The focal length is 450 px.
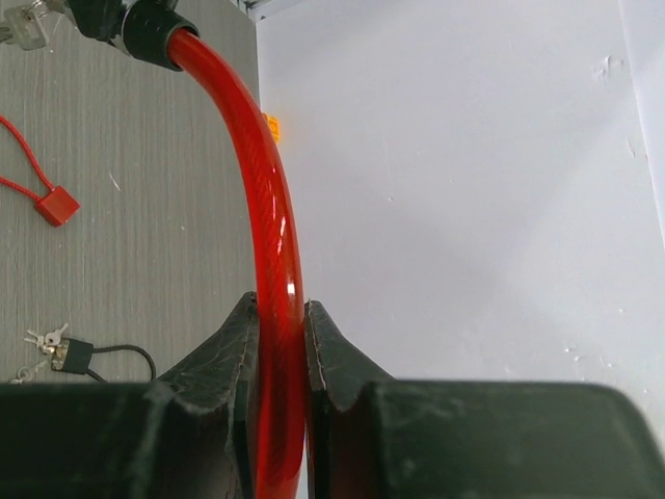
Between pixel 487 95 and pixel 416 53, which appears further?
pixel 416 53

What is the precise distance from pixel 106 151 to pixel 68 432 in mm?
583

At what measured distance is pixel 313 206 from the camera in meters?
0.829

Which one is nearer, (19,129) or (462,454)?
(462,454)

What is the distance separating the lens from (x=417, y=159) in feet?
2.482

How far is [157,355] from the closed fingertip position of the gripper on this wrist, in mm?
476

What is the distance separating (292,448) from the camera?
0.336ft

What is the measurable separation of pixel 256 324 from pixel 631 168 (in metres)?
0.676

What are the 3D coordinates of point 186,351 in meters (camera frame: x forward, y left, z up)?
(0.606, 0.203, -0.142)

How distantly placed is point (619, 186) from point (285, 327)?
662 mm

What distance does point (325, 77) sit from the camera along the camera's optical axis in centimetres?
84.9

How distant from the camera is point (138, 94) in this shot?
59.5cm

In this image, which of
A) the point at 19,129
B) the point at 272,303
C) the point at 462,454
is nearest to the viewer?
the point at 462,454

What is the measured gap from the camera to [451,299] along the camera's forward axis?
0.708 meters

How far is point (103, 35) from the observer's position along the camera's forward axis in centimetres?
17.0

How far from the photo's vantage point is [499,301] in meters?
0.680

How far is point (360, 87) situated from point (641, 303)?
54.1cm

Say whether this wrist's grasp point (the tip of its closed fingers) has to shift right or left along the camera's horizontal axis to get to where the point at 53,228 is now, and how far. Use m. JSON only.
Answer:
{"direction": "left", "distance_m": 0.284}

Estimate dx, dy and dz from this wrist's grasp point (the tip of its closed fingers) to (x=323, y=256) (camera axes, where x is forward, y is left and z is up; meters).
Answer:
(0.661, 0.002, 0.005)

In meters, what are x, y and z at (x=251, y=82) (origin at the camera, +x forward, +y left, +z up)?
(0.870, 0.159, 0.327)

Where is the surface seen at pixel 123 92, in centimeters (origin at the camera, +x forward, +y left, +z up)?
(57.0, 27.7, 20.8)

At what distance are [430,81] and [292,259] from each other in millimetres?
723

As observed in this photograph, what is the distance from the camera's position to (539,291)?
65.9 cm

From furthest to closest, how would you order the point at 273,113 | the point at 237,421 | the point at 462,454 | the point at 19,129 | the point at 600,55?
the point at 273,113 → the point at 600,55 → the point at 19,129 → the point at 237,421 → the point at 462,454

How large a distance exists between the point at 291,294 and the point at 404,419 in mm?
82

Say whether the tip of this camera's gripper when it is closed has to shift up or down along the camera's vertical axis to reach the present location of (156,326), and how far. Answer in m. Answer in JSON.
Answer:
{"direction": "down", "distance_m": 0.084}
